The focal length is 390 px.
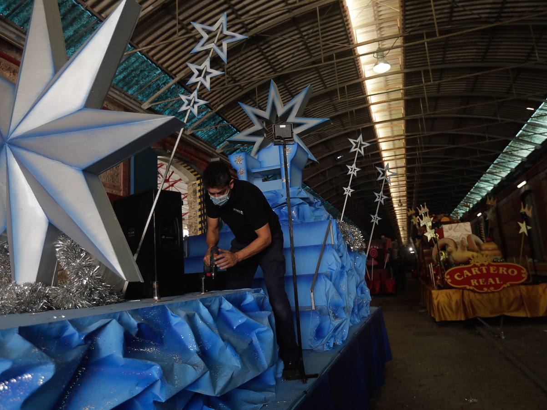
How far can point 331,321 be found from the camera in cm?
298

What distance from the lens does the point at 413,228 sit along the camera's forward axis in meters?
21.5

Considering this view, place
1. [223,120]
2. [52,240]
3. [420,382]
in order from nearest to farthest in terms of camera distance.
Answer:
[52,240] < [420,382] < [223,120]

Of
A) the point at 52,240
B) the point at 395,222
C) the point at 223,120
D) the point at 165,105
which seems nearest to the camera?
the point at 52,240

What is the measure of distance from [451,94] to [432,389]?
35.1ft

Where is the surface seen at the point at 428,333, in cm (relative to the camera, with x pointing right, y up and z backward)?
(280, -232, -692)

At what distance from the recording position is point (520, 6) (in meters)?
8.29

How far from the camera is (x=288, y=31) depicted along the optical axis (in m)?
8.82

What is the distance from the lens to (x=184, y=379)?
3.90 feet

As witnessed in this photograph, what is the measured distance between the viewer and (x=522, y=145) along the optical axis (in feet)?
46.8

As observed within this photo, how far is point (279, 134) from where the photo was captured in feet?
8.29

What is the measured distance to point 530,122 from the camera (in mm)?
12278

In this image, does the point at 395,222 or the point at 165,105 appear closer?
the point at 165,105

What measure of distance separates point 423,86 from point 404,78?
28.3 inches

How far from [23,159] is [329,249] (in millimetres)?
2255

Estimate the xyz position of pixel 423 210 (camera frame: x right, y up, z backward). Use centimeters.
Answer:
(356, -13, -909)

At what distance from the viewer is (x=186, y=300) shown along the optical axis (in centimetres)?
153

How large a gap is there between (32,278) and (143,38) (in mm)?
6567

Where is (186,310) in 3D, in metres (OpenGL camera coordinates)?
(-0.33, -0.41, -1.49)

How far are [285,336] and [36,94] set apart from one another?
1873mm

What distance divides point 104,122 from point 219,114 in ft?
29.6

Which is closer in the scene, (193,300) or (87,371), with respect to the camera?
(87,371)

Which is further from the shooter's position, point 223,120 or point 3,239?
point 223,120
